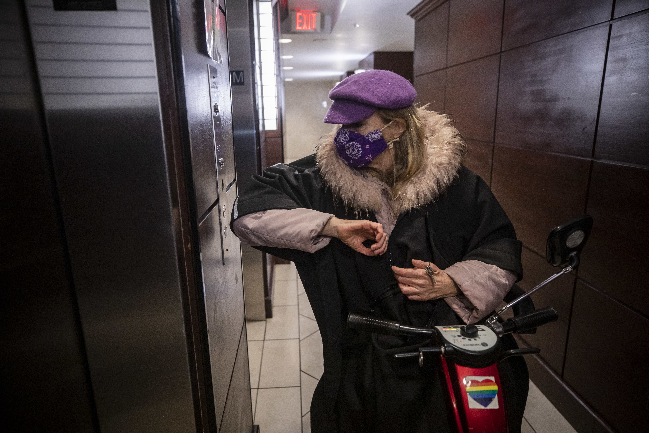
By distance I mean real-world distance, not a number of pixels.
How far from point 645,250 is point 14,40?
215cm

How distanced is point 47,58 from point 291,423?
2.03 meters

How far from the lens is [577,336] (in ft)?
6.69

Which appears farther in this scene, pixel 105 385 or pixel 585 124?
pixel 585 124

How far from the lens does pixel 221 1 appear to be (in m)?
1.44

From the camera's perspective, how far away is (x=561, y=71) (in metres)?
2.06

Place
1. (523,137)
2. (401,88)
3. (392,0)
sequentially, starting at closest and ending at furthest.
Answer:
(401,88), (523,137), (392,0)

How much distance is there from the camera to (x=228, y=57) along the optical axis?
4.96ft

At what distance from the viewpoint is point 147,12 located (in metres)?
0.81

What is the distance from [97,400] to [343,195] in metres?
0.90

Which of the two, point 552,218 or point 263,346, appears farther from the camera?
point 263,346

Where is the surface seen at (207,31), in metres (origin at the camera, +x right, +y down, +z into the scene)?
(-0.34, -0.54, 1.14)

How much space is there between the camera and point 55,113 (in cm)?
83

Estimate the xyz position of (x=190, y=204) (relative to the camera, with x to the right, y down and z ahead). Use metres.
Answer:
(-0.34, -0.03, 1.00)

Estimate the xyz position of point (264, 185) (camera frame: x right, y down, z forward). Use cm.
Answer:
(-20, -10, 131)

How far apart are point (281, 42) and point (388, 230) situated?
5.70 meters

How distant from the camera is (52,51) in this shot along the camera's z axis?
0.81 m

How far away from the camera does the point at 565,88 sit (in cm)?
203

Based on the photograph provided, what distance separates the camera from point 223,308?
1.31 m

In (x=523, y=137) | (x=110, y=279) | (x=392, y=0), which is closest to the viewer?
(x=110, y=279)

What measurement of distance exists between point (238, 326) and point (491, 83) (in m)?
2.39

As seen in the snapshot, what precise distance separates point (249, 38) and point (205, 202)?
1.89 meters

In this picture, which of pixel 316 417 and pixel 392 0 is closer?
pixel 316 417
